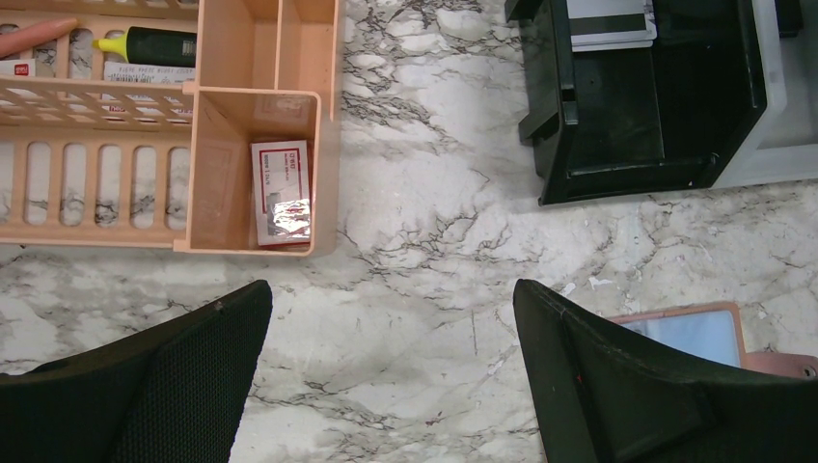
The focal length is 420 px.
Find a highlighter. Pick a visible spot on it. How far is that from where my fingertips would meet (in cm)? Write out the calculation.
Where the fingertips would meet: at (392, 288), depth ~ 14.9 cm
Highlighter: at (157, 47), depth ~ 27.6 cm
Ahead = object depth - fingertip depth = 27.6 - 14.9 = 12.7 cm
Right of the fingertips ~ -16.3 cm
Down from the fingertips ~ -14.5 cm
Distance = sqrt(ahead**2 + right**2 + down**2) = sqrt(12.7**2 + (-16.3)**2 + (-14.5)**2) = 25.2 cm
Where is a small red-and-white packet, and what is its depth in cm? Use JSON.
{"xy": [280, 158], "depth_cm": 28.0}
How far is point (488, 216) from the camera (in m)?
0.30
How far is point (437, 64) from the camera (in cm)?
30.7
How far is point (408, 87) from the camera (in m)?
0.30
